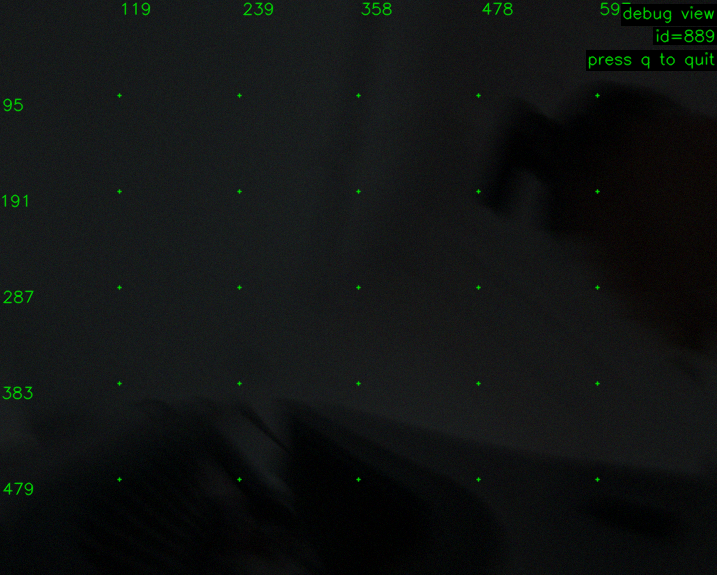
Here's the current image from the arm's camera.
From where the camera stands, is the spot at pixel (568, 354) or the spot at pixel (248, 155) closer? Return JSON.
{"answer": "spot at pixel (248, 155)"}
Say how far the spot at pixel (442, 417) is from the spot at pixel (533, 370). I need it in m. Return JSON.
{"answer_m": 0.84}
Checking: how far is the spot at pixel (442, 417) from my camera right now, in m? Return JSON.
{"answer_m": 2.46}
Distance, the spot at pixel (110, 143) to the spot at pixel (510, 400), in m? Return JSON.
{"answer_m": 2.88}
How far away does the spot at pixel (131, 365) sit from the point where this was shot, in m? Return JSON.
{"answer_m": 1.30}
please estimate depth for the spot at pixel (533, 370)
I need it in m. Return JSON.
{"answer_m": 2.75}
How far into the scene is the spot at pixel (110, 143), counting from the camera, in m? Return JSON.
{"answer_m": 0.63}
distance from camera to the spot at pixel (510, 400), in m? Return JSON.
{"answer_m": 2.65}
